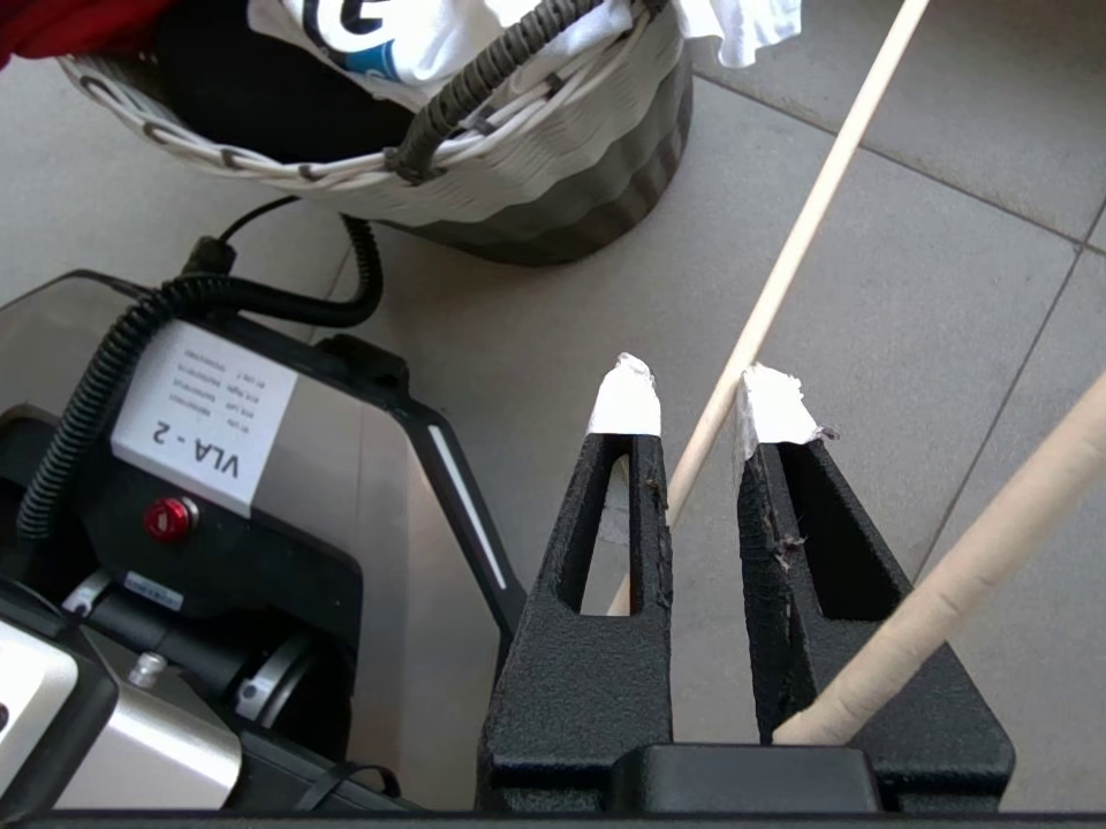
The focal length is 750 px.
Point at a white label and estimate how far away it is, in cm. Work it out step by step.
Pixel: (207, 398)
Opposite edges: (175, 483), (234, 343)
Size in the image = sqrt((234 - 175)**2 + (483 - 343)**2) = 152 px
Physical size ~ 9.7 cm
Depth = focal length * physical size / size in the image = 750 * 9.7 / 152 = 47.9 cm
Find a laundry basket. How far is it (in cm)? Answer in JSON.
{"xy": [524, 174], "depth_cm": 39.1}
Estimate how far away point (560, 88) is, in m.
0.330
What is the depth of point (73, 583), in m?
0.518
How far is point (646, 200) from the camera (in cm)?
63.0
